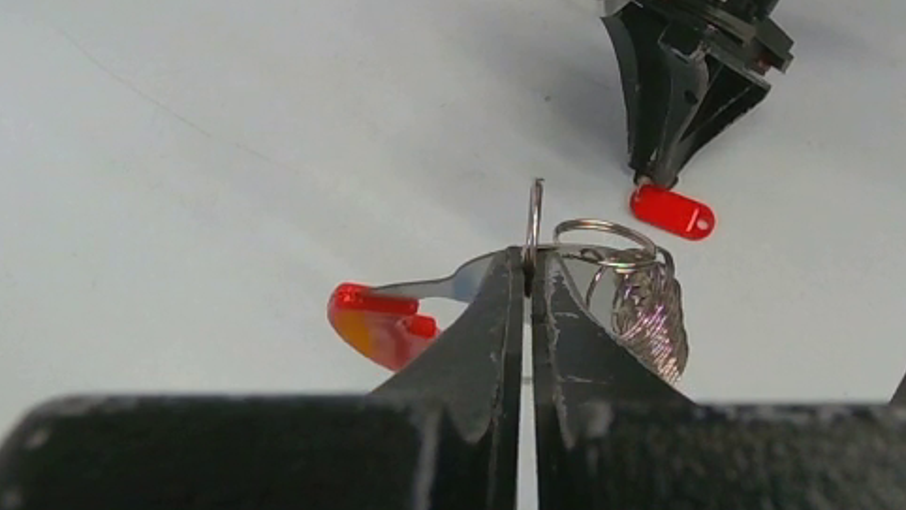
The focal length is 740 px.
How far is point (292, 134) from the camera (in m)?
0.473
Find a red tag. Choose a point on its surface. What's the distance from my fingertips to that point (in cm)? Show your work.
Where the fingertips would meet: at (527, 270), depth ≈ 14.9 cm
Red tag: at (666, 209), depth ≈ 40.8 cm
Forward = object depth − fingertip depth = 40.8 − 14.9 = 25.9 cm
Right of the fingertips ≈ 7.4 cm
Down from the fingertips ≈ -0.3 cm
Straight-line distance = √(forward² + right² + down²) = √(25.9² + 7.4² + (-0.3)²) = 26.9 cm
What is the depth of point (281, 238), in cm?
43.6
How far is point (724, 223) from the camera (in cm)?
40.6
